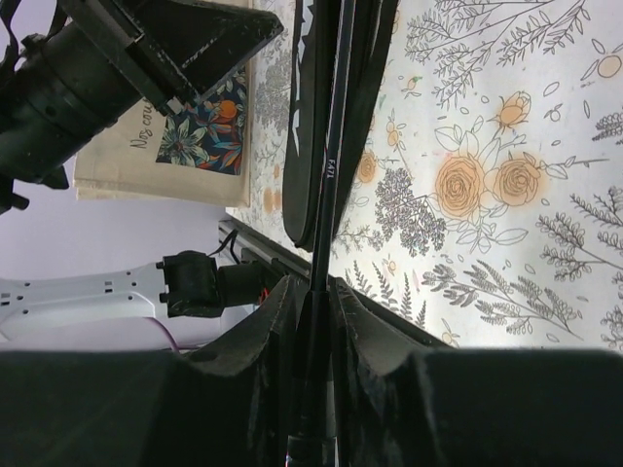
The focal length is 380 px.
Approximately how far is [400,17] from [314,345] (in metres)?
0.263

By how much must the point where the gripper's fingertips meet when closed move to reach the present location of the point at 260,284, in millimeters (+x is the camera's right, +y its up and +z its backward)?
(-80, -50, -419)

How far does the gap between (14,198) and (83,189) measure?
375 mm

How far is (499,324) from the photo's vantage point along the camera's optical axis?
224 mm

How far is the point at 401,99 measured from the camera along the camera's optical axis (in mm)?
290

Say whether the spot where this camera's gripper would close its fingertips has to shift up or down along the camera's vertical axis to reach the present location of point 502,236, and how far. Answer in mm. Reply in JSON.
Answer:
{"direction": "up", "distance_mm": 20}

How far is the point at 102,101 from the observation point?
242 millimetres

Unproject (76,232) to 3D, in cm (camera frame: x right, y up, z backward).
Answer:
(-45.8, 1.1, -72.4)

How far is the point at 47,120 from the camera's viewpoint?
9.40 inches

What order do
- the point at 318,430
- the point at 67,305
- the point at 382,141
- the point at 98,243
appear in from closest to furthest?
1. the point at 318,430
2. the point at 382,141
3. the point at 67,305
4. the point at 98,243

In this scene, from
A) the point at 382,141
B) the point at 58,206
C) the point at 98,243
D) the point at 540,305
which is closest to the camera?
the point at 540,305

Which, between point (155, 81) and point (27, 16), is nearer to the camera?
point (155, 81)

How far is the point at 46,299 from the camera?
1.438 ft

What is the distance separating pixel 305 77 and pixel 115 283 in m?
0.338

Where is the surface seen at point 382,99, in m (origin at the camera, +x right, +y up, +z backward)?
(0.055, 0.113, -0.311)

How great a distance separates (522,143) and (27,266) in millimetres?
817

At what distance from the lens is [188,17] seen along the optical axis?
0.239 metres

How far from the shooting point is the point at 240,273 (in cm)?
56.1

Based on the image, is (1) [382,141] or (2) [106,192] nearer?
(1) [382,141]

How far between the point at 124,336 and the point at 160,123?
0.492m

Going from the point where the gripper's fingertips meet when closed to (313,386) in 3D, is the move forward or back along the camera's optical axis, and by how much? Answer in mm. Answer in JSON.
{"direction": "back", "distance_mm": 26}

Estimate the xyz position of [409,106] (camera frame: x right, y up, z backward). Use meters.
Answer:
(0.070, 0.098, -0.282)

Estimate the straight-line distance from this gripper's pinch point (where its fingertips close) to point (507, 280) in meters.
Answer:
0.132

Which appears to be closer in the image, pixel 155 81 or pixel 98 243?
pixel 155 81

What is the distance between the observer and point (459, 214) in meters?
0.246

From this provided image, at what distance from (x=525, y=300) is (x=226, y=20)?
0.252 meters

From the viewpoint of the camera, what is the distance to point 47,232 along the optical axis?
70.0 centimetres
